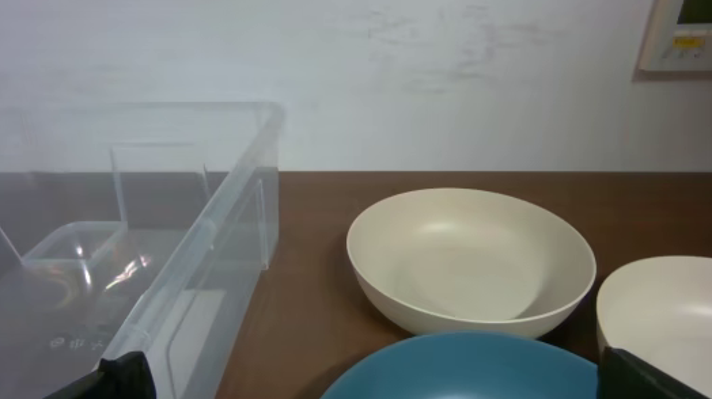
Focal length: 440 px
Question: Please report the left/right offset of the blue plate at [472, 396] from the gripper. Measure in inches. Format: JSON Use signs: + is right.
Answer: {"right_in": 2.6}

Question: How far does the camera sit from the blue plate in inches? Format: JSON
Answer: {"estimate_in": 10.9}

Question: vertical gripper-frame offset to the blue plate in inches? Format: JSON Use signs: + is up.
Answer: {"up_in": -5.9}

